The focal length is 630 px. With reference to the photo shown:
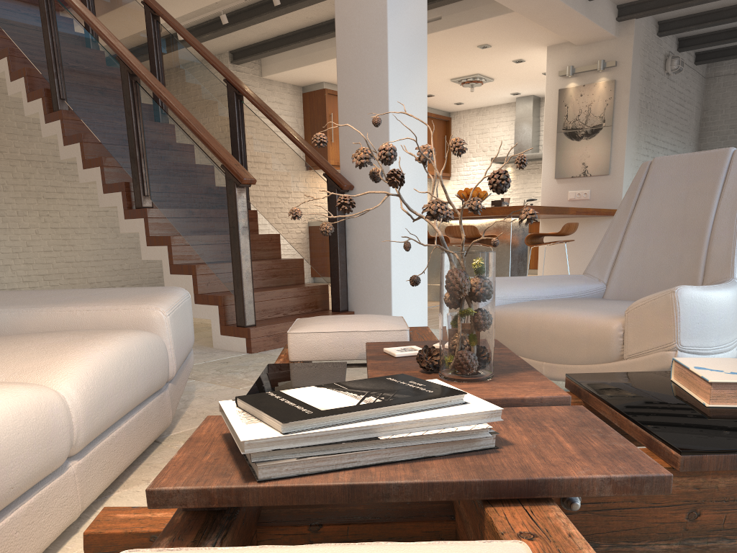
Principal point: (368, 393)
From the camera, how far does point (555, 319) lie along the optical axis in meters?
2.19

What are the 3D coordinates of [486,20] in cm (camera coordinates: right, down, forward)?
(121, -384, 645)

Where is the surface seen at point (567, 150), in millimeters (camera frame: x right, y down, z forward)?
(2374, -2893, 7484)

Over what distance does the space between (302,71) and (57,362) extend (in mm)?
7909

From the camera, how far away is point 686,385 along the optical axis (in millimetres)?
1429

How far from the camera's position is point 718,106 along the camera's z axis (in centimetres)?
925

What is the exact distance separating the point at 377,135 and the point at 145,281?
20.1 feet

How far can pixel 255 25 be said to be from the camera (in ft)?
23.4

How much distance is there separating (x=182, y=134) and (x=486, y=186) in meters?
8.17

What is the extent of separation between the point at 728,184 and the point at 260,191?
3.45m

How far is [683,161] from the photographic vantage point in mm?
2574

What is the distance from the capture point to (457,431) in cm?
92

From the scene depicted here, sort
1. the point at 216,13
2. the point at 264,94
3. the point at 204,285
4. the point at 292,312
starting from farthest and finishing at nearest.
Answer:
the point at 264,94
the point at 216,13
the point at 292,312
the point at 204,285

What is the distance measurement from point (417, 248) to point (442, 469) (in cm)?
386

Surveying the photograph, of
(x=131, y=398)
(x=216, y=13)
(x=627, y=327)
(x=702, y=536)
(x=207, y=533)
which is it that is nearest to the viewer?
(x=207, y=533)

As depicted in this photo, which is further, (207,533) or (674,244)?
(674,244)

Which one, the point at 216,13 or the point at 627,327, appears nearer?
the point at 627,327

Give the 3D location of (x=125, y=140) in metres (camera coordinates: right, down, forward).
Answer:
(-1.70, -1.77, 4.39)

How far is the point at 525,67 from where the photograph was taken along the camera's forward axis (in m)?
8.34

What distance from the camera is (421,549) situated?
59cm

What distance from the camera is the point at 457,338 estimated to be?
4.37 feet

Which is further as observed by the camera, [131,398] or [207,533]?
[131,398]

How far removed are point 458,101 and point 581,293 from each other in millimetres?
8857
